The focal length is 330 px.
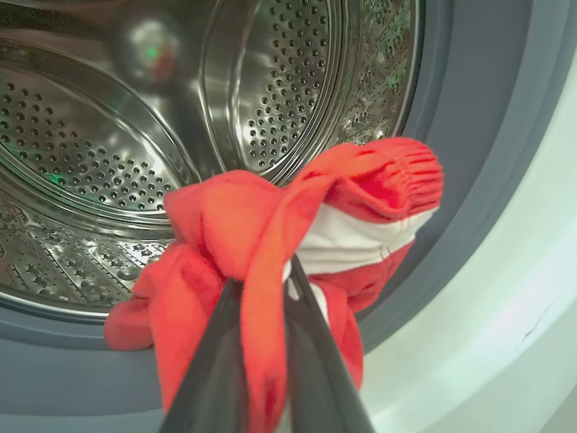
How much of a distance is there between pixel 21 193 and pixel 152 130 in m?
0.179

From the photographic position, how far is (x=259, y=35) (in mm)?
399

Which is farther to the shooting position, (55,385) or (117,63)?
(117,63)

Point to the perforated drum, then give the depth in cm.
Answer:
(47, 133), 40.8 cm

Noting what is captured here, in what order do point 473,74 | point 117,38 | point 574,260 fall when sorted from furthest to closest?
point 117,38, point 574,260, point 473,74

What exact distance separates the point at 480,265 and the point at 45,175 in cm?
49.9

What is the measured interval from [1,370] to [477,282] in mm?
259

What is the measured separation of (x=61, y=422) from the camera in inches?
6.11

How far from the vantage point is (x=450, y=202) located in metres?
0.153

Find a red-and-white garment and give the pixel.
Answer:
(250, 221)

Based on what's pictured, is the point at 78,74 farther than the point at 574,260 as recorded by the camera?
Yes

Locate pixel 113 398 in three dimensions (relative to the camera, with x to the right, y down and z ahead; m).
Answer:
(-0.094, 0.098, 0.171)

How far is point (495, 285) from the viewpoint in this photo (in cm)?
18.7

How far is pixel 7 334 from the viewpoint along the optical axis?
0.184 m

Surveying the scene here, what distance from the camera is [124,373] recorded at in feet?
0.610

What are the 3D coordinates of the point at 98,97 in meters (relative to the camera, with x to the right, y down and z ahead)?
(-0.235, -0.147, 0.401)

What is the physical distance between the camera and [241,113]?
17.61 inches

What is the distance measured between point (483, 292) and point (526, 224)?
44 millimetres

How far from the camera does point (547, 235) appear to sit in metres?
0.179
